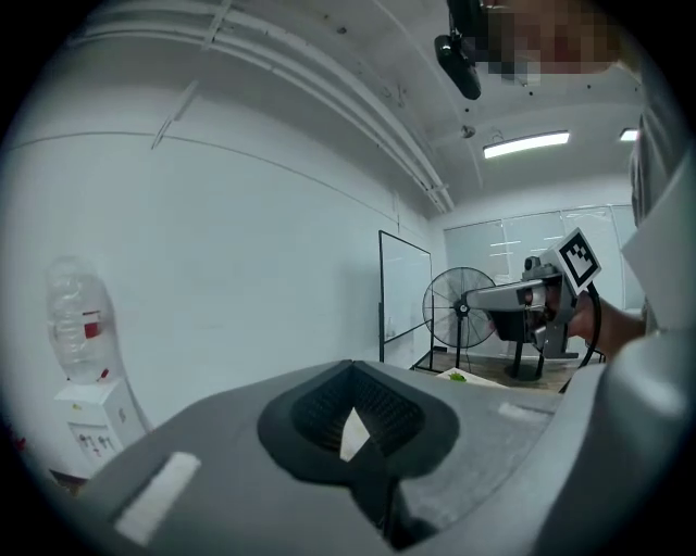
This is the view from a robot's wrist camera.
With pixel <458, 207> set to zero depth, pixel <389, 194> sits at -0.55 metres.
